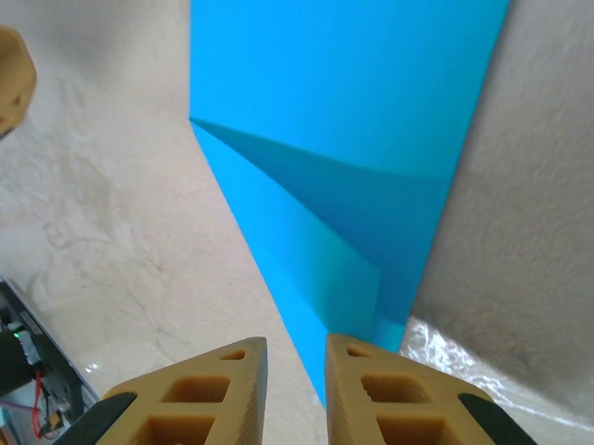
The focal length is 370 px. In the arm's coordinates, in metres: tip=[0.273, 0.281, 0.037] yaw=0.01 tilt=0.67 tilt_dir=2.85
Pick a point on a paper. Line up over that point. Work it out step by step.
Paper: at (343, 139)
Going straight down, the gripper lands at: (347, 311)
Gap right in the image ≈ -0.002 m
Gap up in the image ≈ 0.052 m
Image right, in the arm's axes = (cos(yaw), sin(yaw)) = (cos(0.01), sin(0.01)) = (1.000, 0.010)
Image up, in the arm's axes = (-sin(yaw), cos(yaw)) = (-0.010, 1.000)
Move = gap right × image right + gap up × image up = -0.002 × (1.000, 0.010) + 0.052 × (-0.010, 1.000) = (-0.003, 0.052) m
New position = tip + move = (0.273, 0.281) + (-0.003, 0.052) = (0.270, 0.333) m
Length of the move = √((-0.003)² + 0.052²) = 0.052 m
Lined up already (within 0.02 m)? 0.052 ≥ 0.02, so no
